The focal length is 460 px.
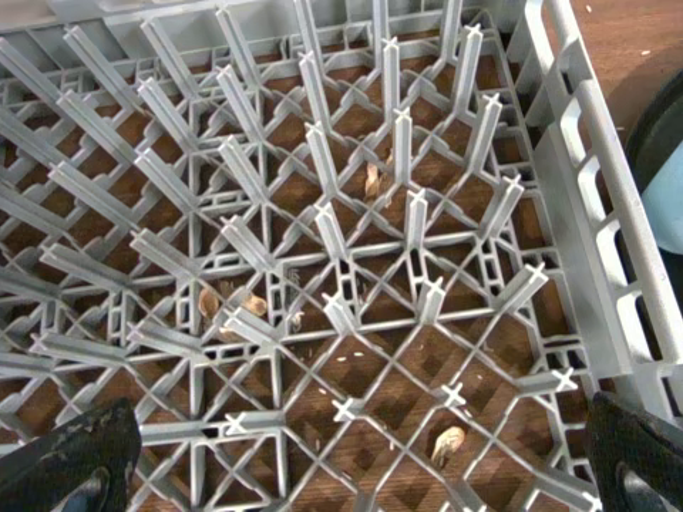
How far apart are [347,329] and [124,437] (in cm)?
22.1

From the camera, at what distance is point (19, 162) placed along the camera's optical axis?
1.286ft

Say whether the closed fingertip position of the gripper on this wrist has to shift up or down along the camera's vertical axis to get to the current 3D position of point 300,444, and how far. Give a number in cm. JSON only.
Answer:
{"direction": "down", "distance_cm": 8.5}

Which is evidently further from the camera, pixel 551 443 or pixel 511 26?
pixel 511 26

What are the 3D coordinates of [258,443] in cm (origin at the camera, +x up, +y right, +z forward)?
(-12.0, -5.3, 30.0)

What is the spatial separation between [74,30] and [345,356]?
0.29m

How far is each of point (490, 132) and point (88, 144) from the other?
31.9 cm

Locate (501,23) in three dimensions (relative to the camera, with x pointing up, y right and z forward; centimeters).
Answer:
(19.2, 13.2, 37.4)

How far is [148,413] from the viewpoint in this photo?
0.31m

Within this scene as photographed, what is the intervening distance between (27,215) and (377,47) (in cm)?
28.6

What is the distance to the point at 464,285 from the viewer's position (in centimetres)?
31.7

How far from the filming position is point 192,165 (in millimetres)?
371

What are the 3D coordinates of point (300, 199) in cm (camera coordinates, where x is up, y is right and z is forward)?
(4.3, -3.1, 35.9)

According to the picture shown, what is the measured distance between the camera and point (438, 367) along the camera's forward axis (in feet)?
1.01

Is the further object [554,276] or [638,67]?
[638,67]

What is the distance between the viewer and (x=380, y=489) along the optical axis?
29.0 cm

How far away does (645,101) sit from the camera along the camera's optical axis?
0.36m

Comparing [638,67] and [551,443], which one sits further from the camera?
[638,67]

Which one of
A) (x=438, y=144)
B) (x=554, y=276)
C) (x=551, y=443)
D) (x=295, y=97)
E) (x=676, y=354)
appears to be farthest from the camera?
(x=295, y=97)

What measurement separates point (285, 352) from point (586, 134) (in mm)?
255

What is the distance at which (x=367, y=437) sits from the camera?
0.30 meters

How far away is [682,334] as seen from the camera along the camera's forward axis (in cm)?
20.5

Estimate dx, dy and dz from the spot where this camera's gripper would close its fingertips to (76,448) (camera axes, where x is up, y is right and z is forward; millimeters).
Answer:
(2, -48, -17)

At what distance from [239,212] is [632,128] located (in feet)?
1.03

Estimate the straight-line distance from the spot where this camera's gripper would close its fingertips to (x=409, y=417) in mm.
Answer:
221

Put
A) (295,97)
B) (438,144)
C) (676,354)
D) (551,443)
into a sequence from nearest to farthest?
(676,354) → (551,443) → (438,144) → (295,97)

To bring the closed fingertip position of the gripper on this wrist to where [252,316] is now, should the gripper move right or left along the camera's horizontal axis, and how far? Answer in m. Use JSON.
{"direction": "left", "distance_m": 0.056}
